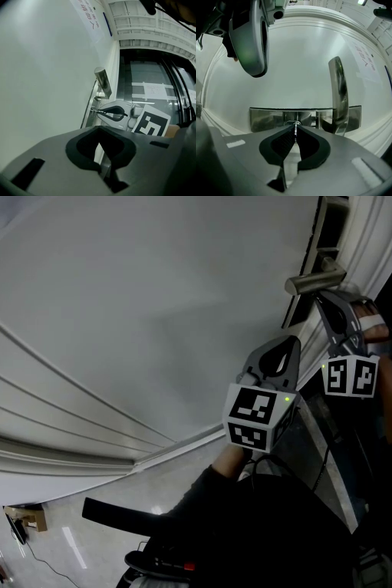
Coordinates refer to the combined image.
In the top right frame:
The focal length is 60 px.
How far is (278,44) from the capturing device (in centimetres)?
16.9

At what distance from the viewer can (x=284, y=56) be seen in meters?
0.157

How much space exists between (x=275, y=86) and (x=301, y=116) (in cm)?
10.2

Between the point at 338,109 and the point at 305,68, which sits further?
the point at 305,68

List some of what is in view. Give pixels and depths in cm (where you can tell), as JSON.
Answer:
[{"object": "lock", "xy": [292, 123]}, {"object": "handle", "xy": [339, 92], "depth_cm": 6.8}, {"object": "steel plate", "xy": [267, 118], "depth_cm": 13.2}]

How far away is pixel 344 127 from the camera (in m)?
0.058

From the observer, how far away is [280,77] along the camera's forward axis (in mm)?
150

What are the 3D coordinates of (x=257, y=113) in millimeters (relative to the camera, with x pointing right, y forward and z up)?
(-96, 139, -40)

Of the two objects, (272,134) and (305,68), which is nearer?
(272,134)

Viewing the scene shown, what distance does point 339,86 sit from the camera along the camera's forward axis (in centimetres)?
6.8

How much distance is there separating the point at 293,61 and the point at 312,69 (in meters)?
0.061

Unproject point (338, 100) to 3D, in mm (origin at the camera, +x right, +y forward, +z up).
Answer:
(63, 68, -4)

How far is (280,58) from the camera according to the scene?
159 mm

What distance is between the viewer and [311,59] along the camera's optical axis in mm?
147

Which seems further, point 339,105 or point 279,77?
point 279,77

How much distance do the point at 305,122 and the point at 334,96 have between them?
0.258 feet

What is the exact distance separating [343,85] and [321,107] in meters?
0.079

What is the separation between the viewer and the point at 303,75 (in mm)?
144
